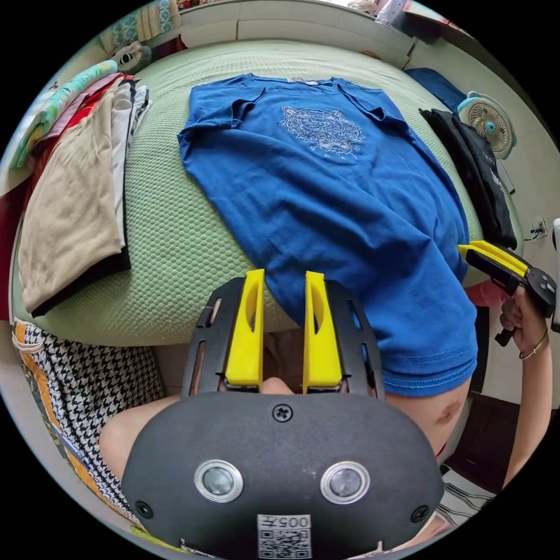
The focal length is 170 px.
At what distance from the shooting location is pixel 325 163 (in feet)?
0.697

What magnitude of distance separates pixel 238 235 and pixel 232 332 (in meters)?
0.151

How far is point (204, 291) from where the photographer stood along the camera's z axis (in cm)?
20.8

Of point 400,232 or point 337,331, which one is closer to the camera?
point 337,331

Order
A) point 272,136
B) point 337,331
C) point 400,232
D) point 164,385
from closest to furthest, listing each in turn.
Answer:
point 337,331, point 400,232, point 272,136, point 164,385

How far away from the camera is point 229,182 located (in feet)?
0.664

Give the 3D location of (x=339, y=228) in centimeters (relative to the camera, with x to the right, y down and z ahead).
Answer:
(7.3, -6.3, 19.8)

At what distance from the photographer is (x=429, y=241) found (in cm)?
17.0

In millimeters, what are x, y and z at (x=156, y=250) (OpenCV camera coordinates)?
(-169, -41, 199)

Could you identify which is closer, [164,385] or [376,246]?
[376,246]

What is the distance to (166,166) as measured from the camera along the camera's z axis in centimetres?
20.2

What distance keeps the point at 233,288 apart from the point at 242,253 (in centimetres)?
11.7

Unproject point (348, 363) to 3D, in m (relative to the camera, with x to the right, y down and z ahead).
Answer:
(0.030, 0.037, 0.067)

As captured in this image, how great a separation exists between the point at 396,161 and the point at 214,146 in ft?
1.020

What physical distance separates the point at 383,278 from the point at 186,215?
0.907 feet

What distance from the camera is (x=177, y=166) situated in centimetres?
20.5

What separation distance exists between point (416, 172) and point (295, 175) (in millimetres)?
246

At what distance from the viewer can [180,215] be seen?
20.5cm

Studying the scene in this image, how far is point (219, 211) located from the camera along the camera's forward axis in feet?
0.671

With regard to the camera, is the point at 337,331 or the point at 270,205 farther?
the point at 270,205

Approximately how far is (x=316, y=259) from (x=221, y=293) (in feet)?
0.434

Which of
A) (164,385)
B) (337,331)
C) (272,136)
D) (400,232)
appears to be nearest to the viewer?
(337,331)

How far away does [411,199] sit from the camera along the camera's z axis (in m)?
0.208
